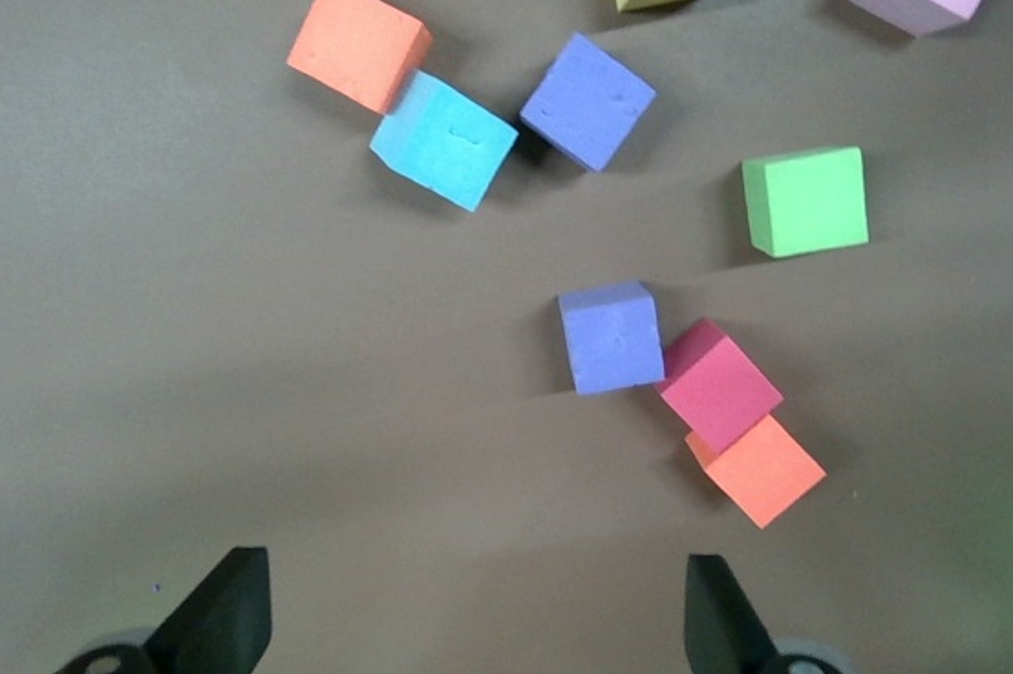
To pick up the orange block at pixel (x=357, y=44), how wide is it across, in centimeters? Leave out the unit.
6.8
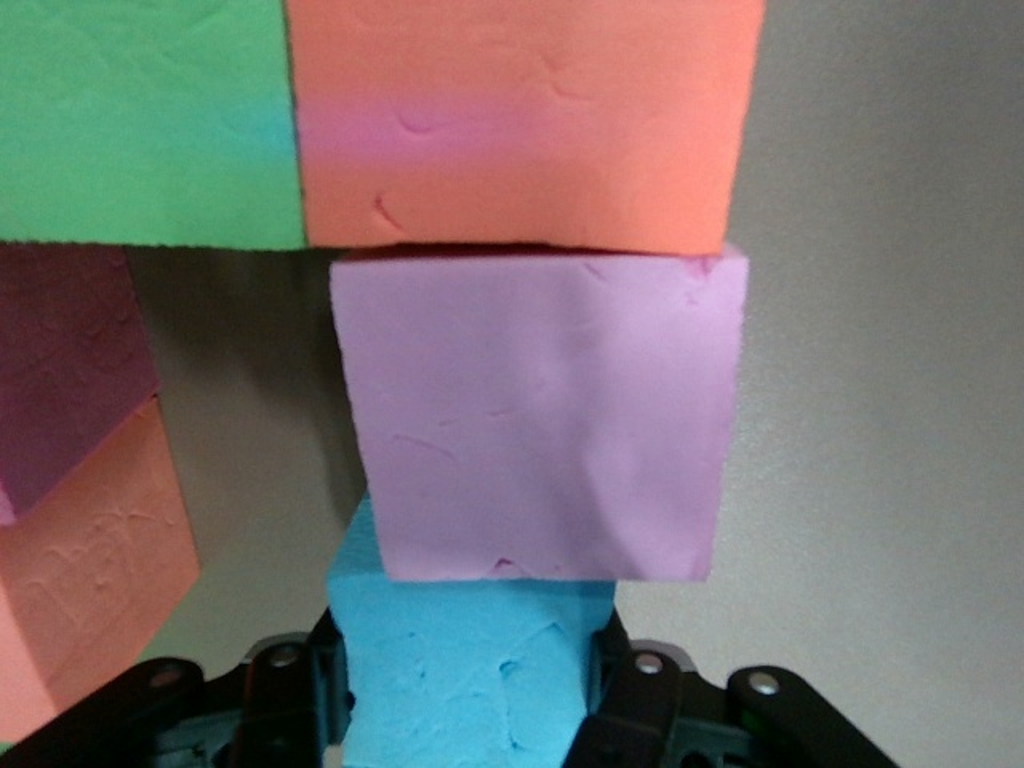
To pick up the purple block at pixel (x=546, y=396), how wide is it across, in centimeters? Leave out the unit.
5.4
